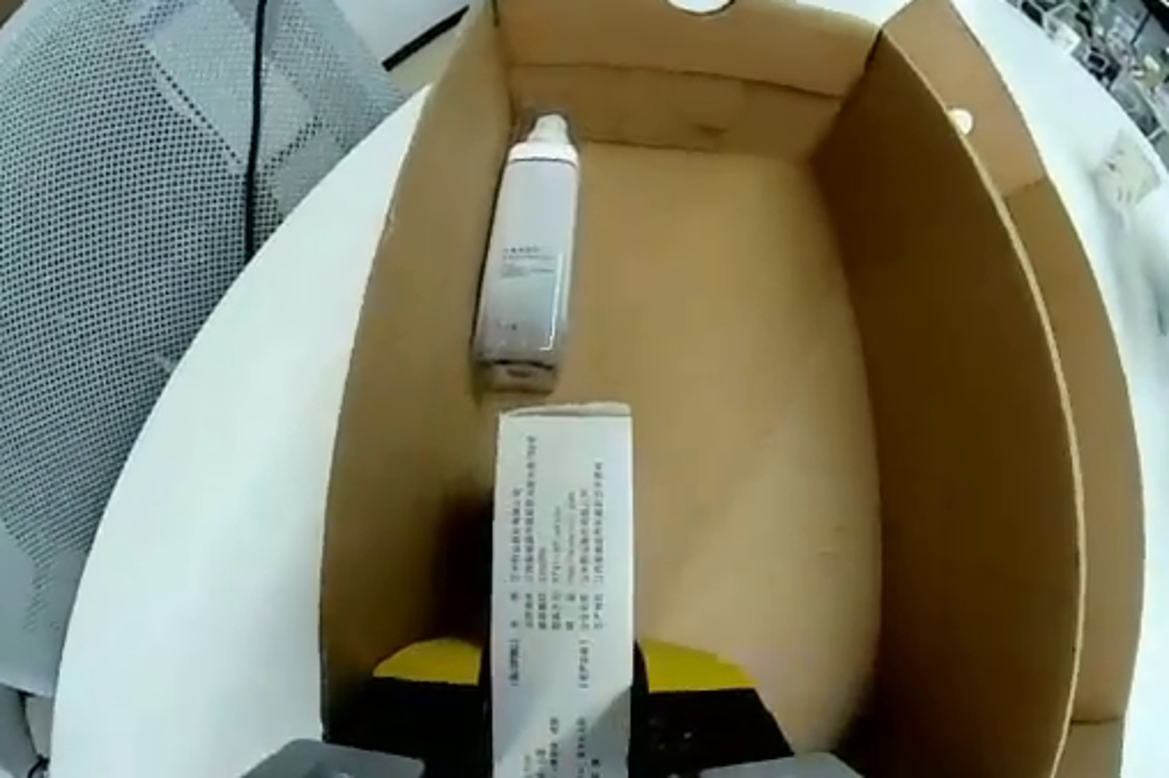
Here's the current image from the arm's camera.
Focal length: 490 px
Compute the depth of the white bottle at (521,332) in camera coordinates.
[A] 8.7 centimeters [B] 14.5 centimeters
B
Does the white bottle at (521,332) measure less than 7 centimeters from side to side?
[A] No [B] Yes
B
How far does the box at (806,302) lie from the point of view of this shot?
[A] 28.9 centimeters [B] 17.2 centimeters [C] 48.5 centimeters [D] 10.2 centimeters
B
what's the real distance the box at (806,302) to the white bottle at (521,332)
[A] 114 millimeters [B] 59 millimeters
A
